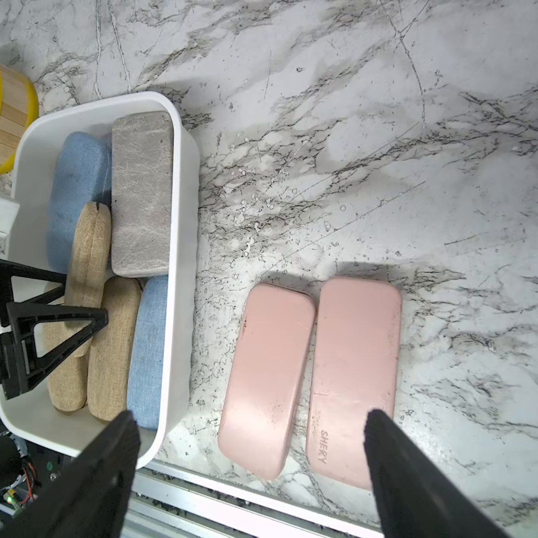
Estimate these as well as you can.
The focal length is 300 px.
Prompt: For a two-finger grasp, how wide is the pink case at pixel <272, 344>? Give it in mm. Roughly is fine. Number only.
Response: 69

